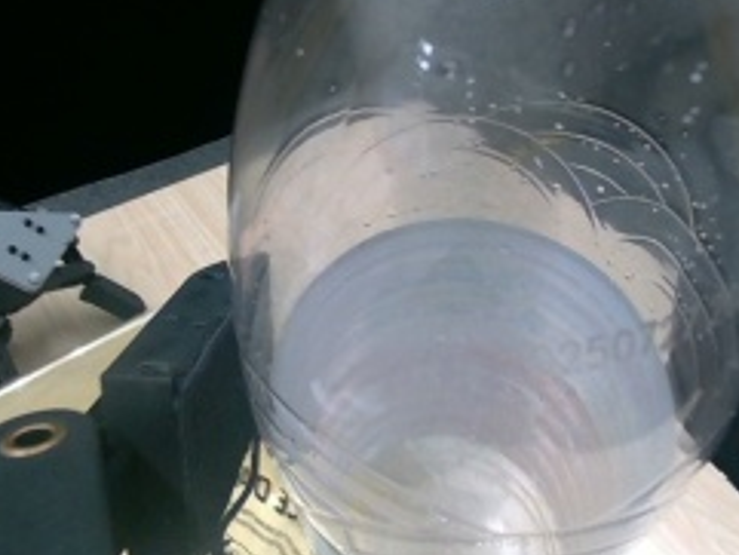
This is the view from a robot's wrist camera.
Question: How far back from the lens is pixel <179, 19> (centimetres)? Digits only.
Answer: 78.3

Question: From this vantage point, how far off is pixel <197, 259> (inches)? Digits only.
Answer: 20.7

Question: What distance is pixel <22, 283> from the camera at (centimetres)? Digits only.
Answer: 35.8

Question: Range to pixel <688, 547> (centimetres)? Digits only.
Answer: 37.6

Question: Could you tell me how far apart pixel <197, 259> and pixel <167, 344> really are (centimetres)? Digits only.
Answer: 46.4

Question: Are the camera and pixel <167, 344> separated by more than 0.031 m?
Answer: Yep.

